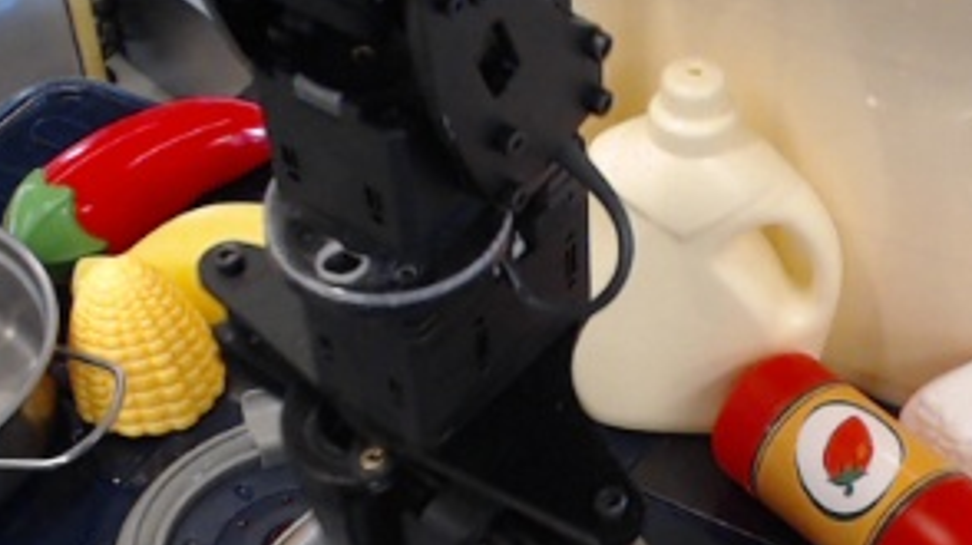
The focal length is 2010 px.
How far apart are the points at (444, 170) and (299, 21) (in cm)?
3.1
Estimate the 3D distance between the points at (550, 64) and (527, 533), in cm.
9.5
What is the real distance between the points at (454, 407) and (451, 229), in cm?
4.1
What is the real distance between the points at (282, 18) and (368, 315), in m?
0.047
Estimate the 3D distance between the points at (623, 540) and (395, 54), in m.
0.092
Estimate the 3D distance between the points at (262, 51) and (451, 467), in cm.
8.4
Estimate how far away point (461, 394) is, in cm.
34.7
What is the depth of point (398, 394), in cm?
34.2
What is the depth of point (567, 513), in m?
0.343
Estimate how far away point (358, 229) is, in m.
0.313
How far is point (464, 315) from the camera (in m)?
0.333
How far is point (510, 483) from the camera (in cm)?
34.7
